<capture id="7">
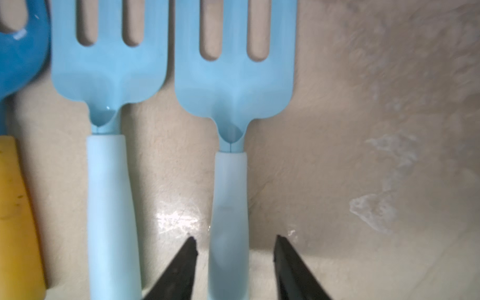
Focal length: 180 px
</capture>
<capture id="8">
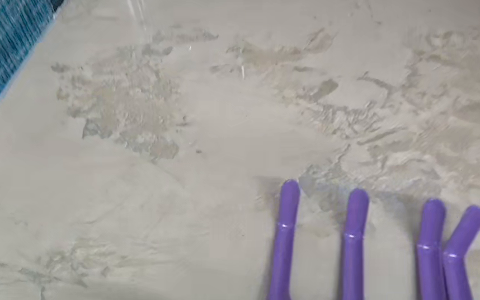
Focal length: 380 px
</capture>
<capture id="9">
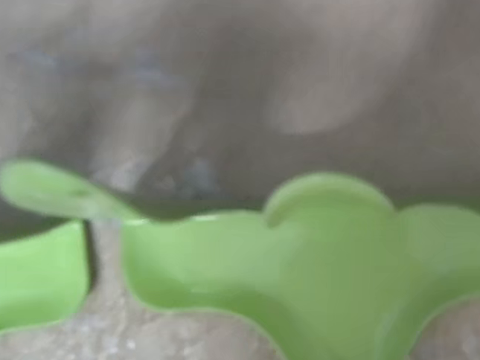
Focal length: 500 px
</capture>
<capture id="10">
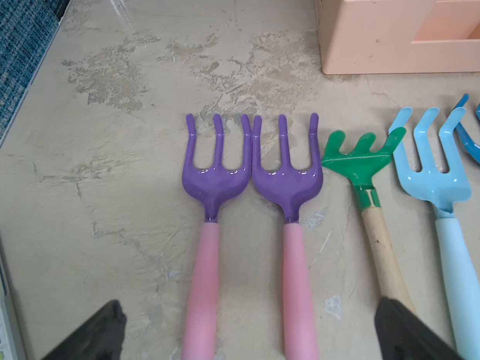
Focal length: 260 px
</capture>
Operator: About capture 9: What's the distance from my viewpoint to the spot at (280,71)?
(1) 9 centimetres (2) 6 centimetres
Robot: (1) 9 centimetres
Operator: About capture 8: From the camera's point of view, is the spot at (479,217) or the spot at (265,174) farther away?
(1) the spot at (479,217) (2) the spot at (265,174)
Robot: (2) the spot at (265,174)
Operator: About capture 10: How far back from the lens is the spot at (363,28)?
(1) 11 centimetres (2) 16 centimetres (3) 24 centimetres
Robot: (3) 24 centimetres
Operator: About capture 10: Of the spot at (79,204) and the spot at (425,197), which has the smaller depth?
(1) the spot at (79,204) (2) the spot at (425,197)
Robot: (2) the spot at (425,197)
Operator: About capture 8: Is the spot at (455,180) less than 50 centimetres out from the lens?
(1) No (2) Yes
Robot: (2) Yes
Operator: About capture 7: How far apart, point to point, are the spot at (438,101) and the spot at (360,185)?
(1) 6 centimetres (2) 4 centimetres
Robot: (1) 6 centimetres
